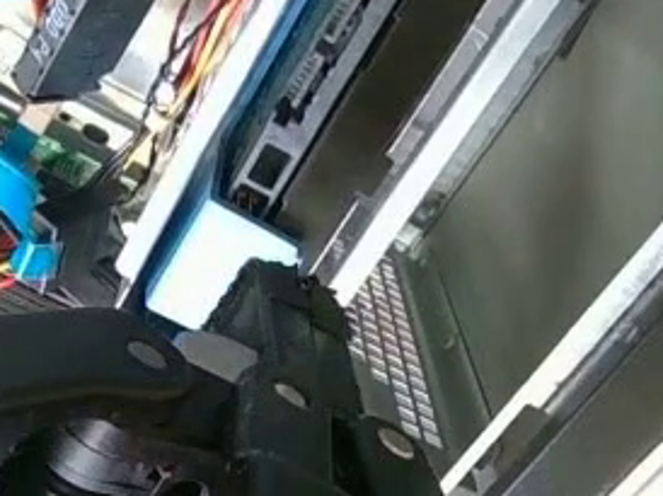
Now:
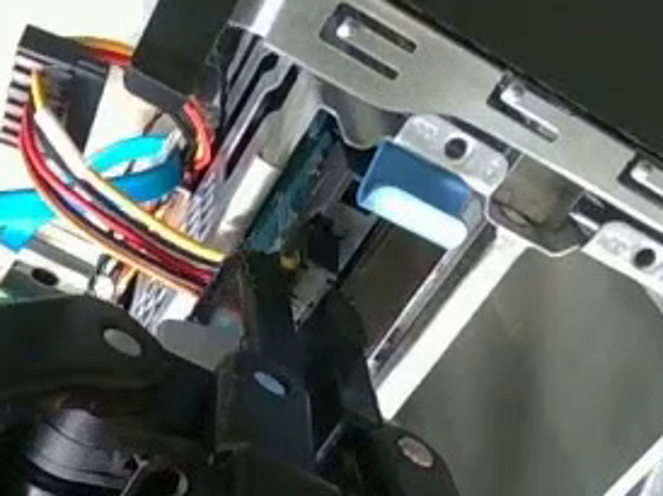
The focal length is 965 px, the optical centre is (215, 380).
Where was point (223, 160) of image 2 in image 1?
out of view
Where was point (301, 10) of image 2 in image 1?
out of view
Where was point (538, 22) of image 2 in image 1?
out of view
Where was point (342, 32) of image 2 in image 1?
out of view
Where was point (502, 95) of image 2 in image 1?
out of view
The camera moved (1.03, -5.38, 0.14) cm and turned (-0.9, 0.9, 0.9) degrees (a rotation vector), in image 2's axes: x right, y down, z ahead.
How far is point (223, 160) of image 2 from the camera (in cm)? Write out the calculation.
Same point in image 1: out of view, so can't triangulate
Depth ≈ 19.3 cm
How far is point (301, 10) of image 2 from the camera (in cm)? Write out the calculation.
Same point in image 1: out of view, so can't triangulate
Depth ≈ 11.9 cm
